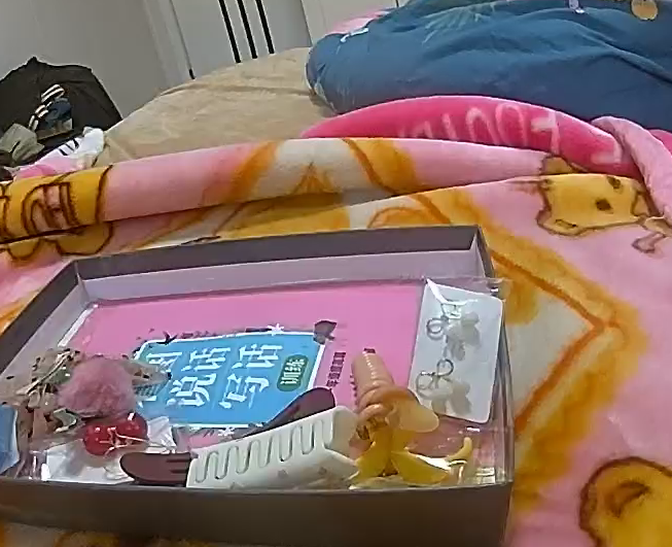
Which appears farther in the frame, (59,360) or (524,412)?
(59,360)

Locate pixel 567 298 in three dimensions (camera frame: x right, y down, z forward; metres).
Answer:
(0.146, 0.011, 0.381)

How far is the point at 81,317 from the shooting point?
1.495 ft

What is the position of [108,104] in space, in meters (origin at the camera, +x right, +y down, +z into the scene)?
(-0.849, -0.685, 2.289)

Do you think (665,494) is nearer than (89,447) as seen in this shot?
Yes

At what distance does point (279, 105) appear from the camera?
107.7cm

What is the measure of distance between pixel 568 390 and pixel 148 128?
3.219 ft

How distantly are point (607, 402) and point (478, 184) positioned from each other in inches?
10.34

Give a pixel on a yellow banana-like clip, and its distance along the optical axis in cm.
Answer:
(401,463), 26.5 cm

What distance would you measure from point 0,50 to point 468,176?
7.548 feet

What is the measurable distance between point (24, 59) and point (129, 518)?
101.22 inches

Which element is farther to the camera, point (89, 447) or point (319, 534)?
point (89, 447)

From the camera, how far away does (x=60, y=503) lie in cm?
25.2

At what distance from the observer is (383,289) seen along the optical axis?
425 millimetres

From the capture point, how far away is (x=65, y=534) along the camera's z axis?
0.871ft

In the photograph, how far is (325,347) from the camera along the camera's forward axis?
1.213 feet

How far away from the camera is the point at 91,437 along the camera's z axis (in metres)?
0.293

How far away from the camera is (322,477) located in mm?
229
